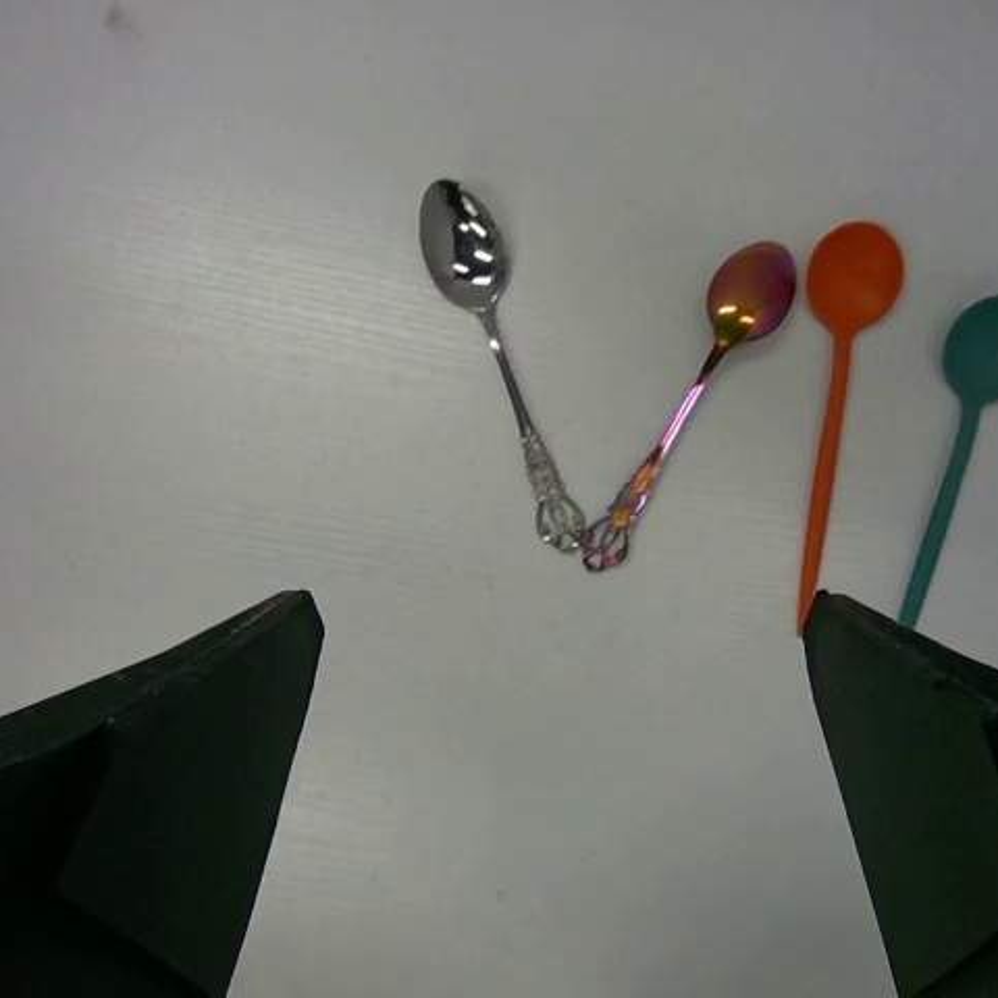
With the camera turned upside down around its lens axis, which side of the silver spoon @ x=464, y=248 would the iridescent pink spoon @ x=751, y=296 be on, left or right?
left

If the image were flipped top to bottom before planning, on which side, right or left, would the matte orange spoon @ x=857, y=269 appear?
right

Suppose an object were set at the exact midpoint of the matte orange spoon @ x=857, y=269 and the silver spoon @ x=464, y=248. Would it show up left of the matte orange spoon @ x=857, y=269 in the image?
yes

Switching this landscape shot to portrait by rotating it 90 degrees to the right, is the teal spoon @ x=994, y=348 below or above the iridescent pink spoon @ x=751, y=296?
below

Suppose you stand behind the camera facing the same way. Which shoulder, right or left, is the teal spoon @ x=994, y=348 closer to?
right

